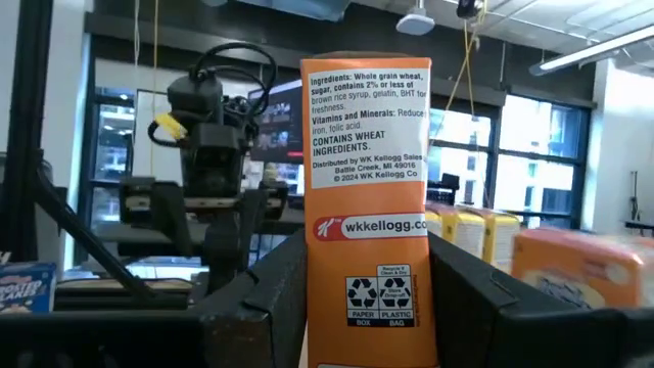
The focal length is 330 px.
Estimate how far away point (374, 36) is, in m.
3.656
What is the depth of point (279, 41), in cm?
346.6
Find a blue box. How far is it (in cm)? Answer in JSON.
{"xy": [28, 279], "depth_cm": 47.9}
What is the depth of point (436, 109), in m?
3.889
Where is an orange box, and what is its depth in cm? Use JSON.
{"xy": [364, 93], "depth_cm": 9.1}
